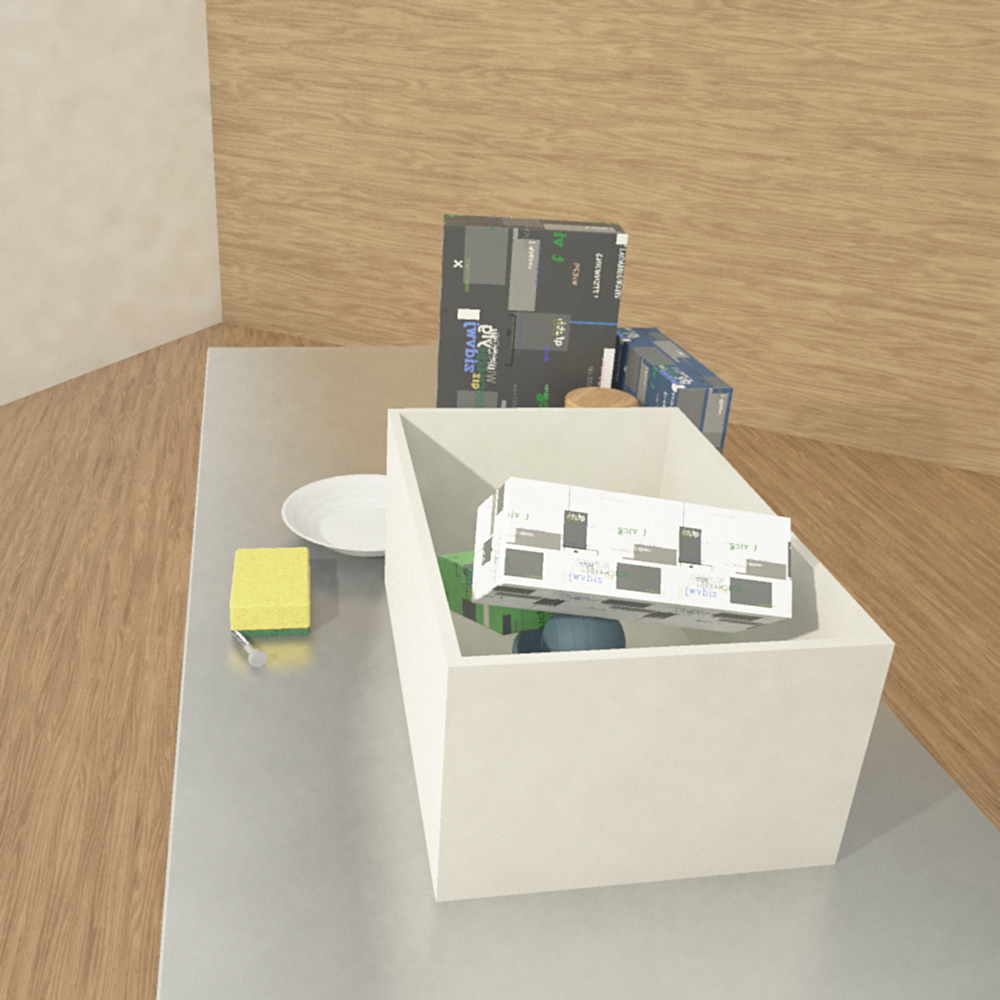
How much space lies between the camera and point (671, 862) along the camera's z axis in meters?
0.644

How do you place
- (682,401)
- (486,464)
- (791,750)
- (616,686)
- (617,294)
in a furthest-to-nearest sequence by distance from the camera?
(617,294)
(682,401)
(486,464)
(791,750)
(616,686)

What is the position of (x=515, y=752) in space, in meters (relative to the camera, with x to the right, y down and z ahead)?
(0.009, 0.142, 0.582)

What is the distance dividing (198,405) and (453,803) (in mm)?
3032

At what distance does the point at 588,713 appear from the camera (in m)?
0.580

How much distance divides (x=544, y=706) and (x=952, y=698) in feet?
6.211

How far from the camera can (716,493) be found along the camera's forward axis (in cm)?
82.8

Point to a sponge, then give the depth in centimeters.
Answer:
[271,592], 86.8 centimeters

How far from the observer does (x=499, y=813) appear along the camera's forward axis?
60.0 centimetres

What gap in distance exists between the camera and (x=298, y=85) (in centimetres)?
374.7

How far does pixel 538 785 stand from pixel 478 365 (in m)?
0.592

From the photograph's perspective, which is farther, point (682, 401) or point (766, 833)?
point (682, 401)

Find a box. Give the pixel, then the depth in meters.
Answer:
(631, 558), 0.619 meters

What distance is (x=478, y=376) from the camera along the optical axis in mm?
1106

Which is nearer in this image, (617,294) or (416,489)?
(416,489)

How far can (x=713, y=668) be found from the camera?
58.1 cm

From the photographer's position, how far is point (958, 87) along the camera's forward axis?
116.32 inches

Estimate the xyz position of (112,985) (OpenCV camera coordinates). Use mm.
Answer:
(-539, 675, 1441)

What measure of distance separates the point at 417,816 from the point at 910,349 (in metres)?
2.999
